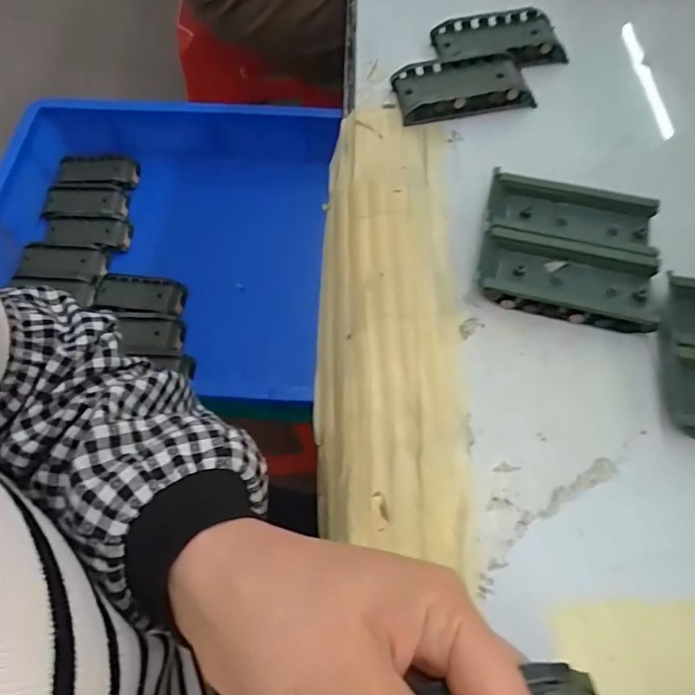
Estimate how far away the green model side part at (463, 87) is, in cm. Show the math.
Endpoints: (396, 97), (524, 78)
Real size ≈ 9.2 cm
Apparent size = √((524 − 396)² + (97 − 78)²) = 129 px
Focal length ≈ 500 px
Depth = focal length × real size / apparent size = 500 × 9.2 / 129 = 35.7 cm
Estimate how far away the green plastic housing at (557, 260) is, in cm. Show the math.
Endpoints: (483, 235), (658, 270)
Real size ≈ 10.4 cm
Apparent size = √((658 − 483)² + (270 − 235)²) = 178 px
Depth = focal length × real size / apparent size = 500 × 10.4 / 178 = 29.2 cm
